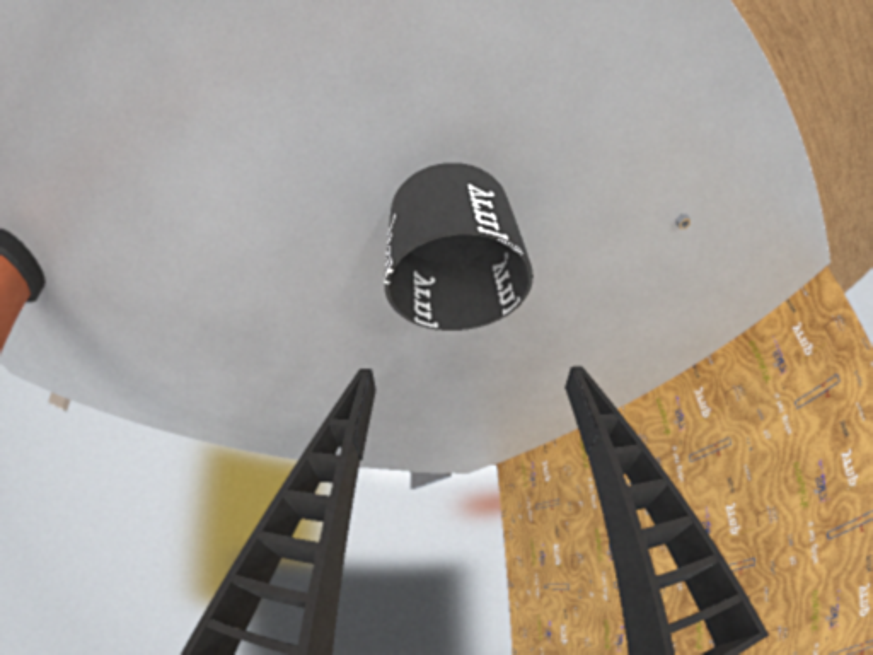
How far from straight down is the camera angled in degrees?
55
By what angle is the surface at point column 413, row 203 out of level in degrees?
89
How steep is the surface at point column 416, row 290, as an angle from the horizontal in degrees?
90
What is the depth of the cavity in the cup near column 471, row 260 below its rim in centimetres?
5
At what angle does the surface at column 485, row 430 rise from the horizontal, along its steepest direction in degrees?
0
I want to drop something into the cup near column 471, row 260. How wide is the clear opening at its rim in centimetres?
6
